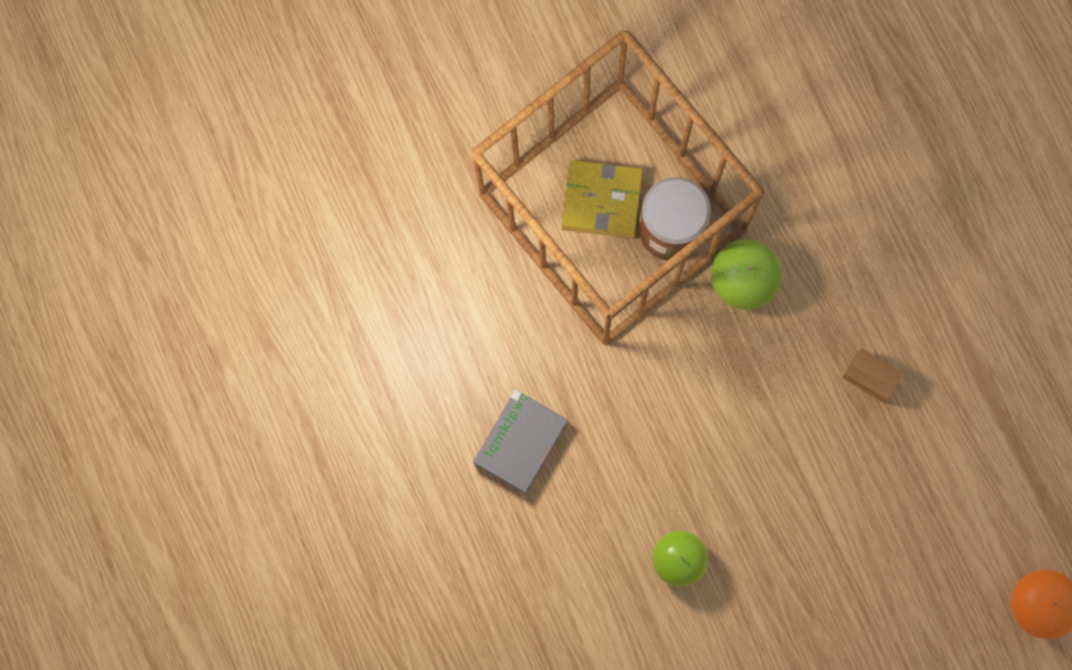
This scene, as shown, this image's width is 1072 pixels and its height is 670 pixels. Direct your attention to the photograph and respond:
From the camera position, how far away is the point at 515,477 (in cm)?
220.5

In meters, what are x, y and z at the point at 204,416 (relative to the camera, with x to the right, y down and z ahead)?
(-0.372, 0.092, 2.249)

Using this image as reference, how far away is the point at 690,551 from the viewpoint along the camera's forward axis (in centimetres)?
216.5

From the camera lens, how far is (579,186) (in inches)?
88.71

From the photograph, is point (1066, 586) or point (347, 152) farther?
point (347, 152)

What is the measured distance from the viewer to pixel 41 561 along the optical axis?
222.8cm

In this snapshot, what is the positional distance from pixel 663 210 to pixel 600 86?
8.32 inches

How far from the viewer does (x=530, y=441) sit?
7.252 ft

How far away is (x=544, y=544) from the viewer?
2223 millimetres

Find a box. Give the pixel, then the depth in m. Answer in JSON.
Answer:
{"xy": [520, 441], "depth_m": 2.211}

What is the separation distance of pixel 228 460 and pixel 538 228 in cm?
46.1

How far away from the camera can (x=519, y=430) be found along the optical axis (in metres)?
2.213

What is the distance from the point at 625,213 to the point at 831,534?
0.425 metres

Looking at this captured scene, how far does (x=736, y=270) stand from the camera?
2.193m

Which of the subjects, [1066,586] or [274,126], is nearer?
[1066,586]

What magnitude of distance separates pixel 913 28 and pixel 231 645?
1041mm

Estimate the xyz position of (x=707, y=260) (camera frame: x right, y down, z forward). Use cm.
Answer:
(19.3, -8.4, 225.5)
